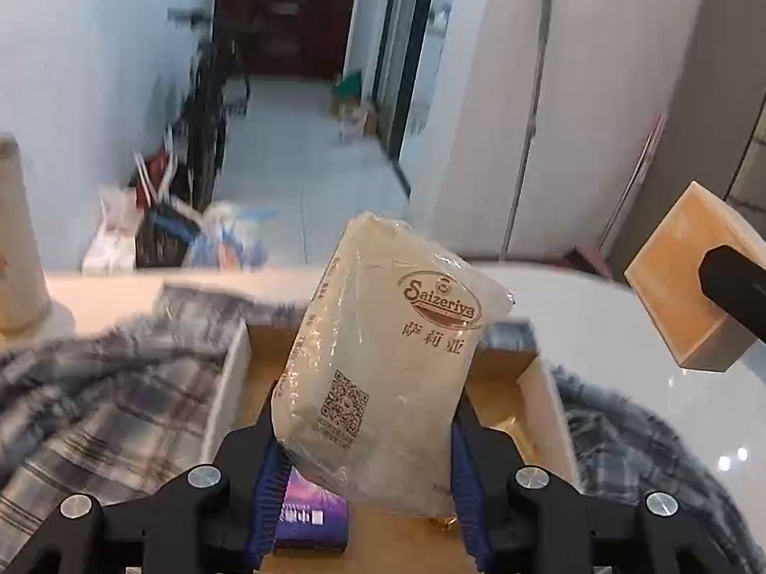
Input: In a selfie-style mirrored version of this photo, is the plaid cloth at (21, 424) on the left side?
Output: no
Input: Pulling the plaid cloth at (21, 424) toward the side edge of the photo it's farthest from: right or left?
Output: right
